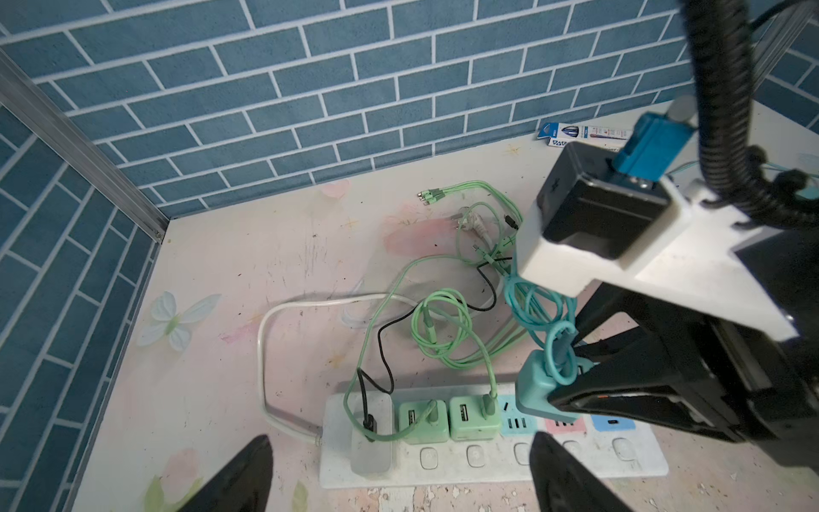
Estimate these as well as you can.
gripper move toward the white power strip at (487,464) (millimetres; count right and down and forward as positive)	81, 163, 98
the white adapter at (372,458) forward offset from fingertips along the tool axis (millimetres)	77
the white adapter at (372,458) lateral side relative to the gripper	left
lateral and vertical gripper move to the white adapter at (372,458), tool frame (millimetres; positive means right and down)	-18, 123
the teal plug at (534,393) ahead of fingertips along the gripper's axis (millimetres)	75
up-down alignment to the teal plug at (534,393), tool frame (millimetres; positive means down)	60
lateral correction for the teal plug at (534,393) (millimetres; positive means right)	91
